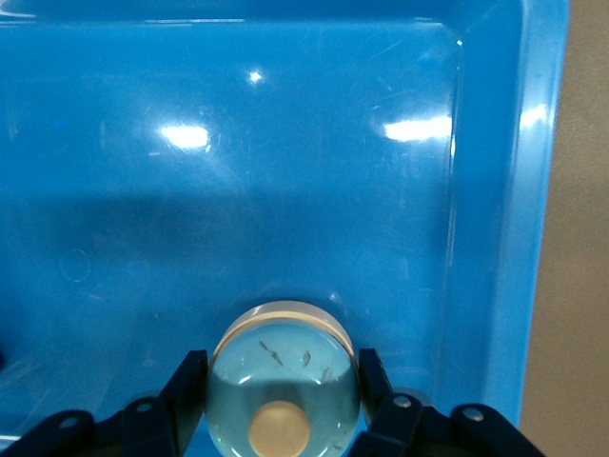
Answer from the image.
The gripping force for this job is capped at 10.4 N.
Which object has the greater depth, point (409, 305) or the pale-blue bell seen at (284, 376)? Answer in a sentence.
In this photo, of point (409, 305) and the pale-blue bell seen at (284, 376), the more distant one is point (409, 305).
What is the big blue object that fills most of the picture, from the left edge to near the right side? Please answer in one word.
Tray
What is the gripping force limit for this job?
The gripping force is limited to 10.4 N.
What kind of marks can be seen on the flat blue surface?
Fine, light scratches
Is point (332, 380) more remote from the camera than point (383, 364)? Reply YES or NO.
NO
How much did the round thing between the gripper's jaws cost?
I can't tell its price from the photo.
